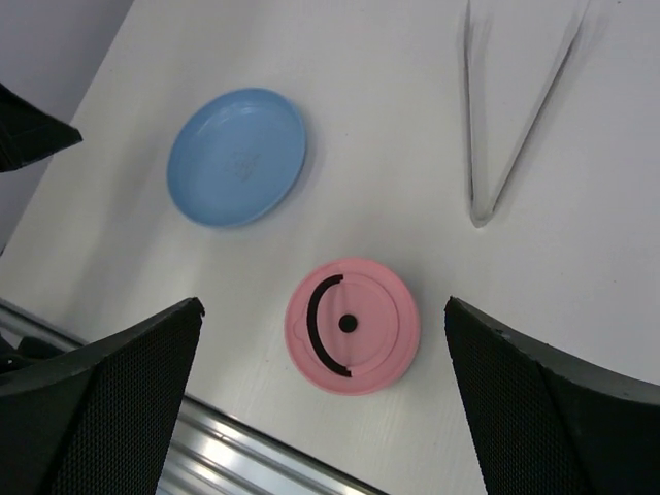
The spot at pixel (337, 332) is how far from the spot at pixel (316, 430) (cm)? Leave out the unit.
12.2
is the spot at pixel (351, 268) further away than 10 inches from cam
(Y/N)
Y.
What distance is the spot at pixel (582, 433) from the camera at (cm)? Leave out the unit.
7.0
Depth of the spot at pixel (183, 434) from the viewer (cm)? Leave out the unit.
45.3
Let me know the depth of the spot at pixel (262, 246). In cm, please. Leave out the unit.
49.3
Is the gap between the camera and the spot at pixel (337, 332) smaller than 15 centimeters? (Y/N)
N.
